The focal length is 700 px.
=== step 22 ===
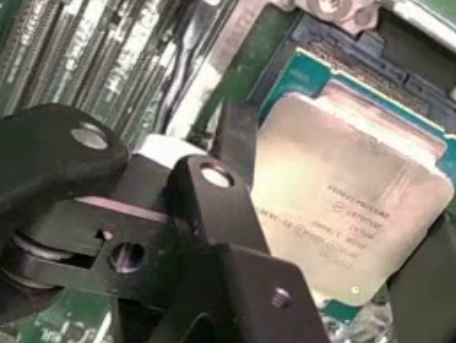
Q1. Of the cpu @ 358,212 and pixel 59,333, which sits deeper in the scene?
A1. Pixel 59,333.

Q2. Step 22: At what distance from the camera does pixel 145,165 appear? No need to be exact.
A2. 12 cm.

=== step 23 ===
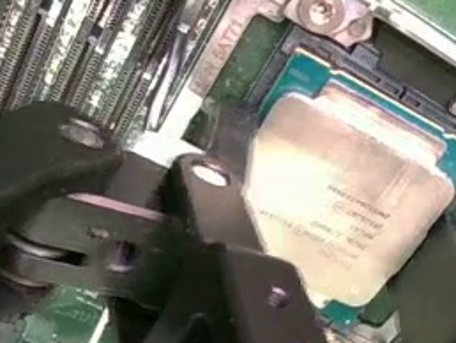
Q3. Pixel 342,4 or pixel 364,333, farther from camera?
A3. Pixel 364,333.

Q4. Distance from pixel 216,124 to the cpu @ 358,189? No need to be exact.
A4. 3 cm.

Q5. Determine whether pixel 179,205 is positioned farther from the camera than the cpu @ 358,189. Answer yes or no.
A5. No.

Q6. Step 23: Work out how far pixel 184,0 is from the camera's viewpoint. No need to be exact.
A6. 14 cm.

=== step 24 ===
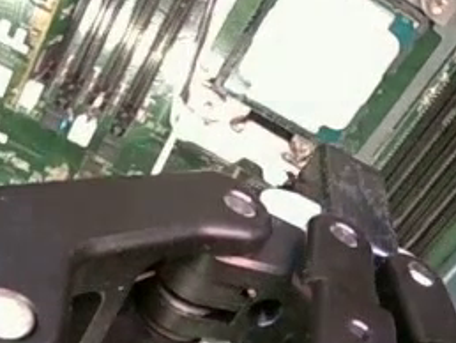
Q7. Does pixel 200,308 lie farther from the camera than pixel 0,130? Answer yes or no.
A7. No.

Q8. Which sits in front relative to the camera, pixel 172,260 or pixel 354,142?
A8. Pixel 172,260.

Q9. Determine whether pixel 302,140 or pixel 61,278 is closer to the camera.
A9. Pixel 61,278.

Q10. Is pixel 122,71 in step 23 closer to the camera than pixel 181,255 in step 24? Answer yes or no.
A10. No.

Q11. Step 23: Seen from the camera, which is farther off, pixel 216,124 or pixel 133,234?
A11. Pixel 216,124.

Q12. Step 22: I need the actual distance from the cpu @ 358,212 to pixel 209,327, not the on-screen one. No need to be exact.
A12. 7 cm.

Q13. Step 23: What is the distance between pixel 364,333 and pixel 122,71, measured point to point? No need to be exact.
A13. 8 cm.

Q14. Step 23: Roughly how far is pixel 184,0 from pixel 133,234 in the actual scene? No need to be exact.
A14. 5 cm.

